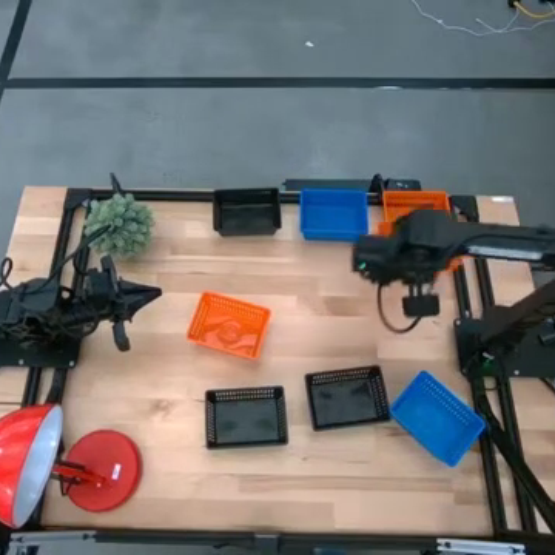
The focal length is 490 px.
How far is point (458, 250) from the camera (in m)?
0.697
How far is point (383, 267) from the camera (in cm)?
77.7
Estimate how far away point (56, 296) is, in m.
0.794
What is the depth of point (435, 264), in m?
0.737
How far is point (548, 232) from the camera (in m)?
0.662
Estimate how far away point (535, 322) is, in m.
0.838
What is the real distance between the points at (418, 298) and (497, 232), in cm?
20.8
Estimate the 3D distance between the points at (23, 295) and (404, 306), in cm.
64.0
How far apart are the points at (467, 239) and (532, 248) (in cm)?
8.2
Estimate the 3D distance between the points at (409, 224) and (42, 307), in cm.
58.2
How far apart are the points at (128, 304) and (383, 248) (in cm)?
45.0
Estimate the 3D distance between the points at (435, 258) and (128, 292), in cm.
53.4
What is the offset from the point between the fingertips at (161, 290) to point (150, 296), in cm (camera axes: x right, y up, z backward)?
-1.7, -1.1, 1.4
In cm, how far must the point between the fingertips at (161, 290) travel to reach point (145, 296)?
3.3
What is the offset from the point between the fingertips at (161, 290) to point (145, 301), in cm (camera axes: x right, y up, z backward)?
-2.6, -2.0, 1.1
